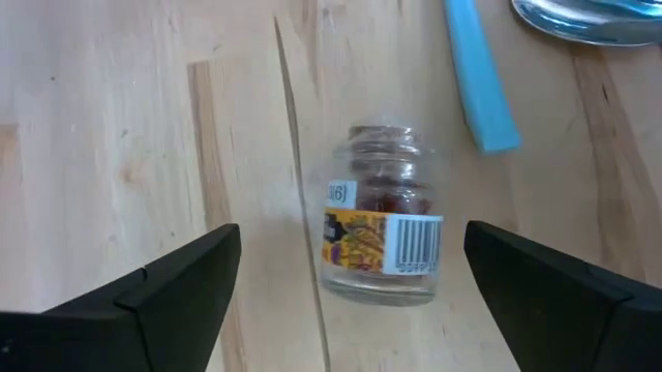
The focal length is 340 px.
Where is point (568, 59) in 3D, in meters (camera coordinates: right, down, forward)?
(0.099, -0.052, 0.138)

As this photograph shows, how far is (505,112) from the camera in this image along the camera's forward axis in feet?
0.412

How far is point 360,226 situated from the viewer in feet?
0.348

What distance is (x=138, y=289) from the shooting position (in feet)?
0.211

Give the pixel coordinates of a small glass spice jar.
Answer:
(382, 223)

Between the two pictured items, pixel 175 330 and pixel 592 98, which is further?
pixel 592 98

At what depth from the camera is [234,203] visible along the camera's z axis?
0.148 metres

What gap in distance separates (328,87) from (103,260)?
129 millimetres

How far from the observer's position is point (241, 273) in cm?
14.6

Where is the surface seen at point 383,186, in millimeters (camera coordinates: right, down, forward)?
(17, 1, 109)

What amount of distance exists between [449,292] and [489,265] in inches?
1.94

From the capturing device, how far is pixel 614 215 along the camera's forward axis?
0.133m

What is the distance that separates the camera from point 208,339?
84mm

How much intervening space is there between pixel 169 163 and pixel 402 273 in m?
0.113

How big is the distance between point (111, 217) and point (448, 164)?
0.499 ft

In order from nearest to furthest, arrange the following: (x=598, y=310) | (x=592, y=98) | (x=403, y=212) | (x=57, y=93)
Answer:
(x=598, y=310), (x=403, y=212), (x=592, y=98), (x=57, y=93)

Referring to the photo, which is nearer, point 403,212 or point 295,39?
point 403,212

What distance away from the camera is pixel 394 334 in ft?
0.455
